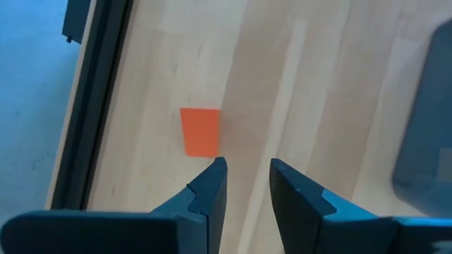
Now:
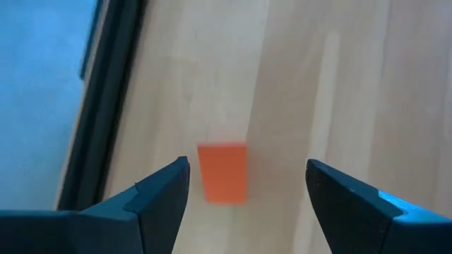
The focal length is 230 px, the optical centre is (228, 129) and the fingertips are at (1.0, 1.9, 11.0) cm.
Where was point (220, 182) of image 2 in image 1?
[197, 138]
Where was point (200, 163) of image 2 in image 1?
[181, 122]
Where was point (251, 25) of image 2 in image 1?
[232, 6]
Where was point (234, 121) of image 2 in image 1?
[212, 89]
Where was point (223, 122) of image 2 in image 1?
[203, 90]
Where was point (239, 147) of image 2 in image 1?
[214, 110]
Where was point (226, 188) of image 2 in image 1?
[202, 143]
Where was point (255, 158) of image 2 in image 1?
[227, 120]
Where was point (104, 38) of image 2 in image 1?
[99, 10]
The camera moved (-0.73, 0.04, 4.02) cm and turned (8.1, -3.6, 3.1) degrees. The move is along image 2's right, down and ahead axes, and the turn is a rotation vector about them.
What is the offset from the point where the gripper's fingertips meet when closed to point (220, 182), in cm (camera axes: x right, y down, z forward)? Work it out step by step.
Match in image 1: (197, 138)
Lens distortion: small
Corrected for the turn = (197, 138) rotated by (-8.1, 3.6, -3.1) degrees = (213, 172)
Disparity in y = 172 − 182 = -10 px
Pixels from centre = 172 − 129 = 43 px
Depth = (focal length × move down − pixels from centre × move ahead) ÷ disparity = (230 × 0.04 − 43 × 4.02) ÷ (-10) = (9.2 − 172.86) ÷ (-10) = -163.66 ÷ (-10) = 16.4 cm
Right of the camera = (x − centre x) × depth ÷ focal length = (220 − 228) × 16.4 ÷ 230 = -0.6 cm
Down from the camera = (y − centre y) × depth ÷ focal length = (182 − 129) × 16.4 ÷ 230 = 3.8 cm
From the fingertips = (right, down, depth) − fingertips = (-0.6, 3.8, 16.4) − (1.0, 1.9, 11.0) = (-1.6, 1.9, 5.4) cm
Between the fingers? no
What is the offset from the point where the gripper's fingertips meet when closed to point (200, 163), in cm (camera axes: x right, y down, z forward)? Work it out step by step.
Match in image 1: (181, 122)
Lens distortion: small
Corrected for the turn = (181, 122) rotated by (-8.1, 3.6, -3.1) degrees = (196, 157)
Disparity in y = 157 − 163 = -6 px, too small to triangulate
Depth by eye ≈ 16.1 cm
Right of the camera = (x − centre x) × depth ÷ focal length = (200 − 228) × 16.1 ÷ 230 = -2.0 cm
Down from the camera = (y − centre y) × depth ÷ focal length = (163 − 129) × 16.1 ÷ 230 = 2.4 cm
From the fingertips = (right, down, depth) − fingertips = (-2.0, 2.4, 16.1) − (1.0, 1.9, 11.0) = (-3.0, 0.5, 5.1) cm
Between the fingers? no
